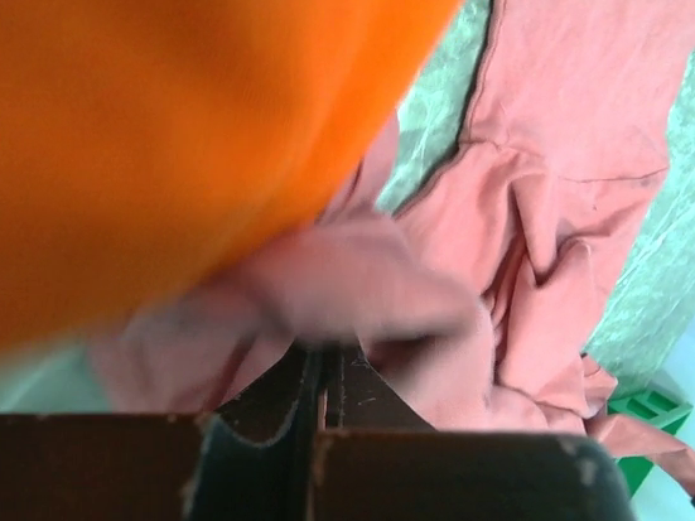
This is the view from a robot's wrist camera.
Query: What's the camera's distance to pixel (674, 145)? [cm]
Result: Approximately 37.3cm.
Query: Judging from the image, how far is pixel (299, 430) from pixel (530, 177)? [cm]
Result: Approximately 19.4cm.
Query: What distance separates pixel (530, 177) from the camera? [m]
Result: Approximately 0.230m.
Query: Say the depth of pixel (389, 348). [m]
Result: Approximately 0.135m.
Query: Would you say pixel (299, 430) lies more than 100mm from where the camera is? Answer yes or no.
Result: No.
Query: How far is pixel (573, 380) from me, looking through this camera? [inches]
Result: Approximately 13.7in.
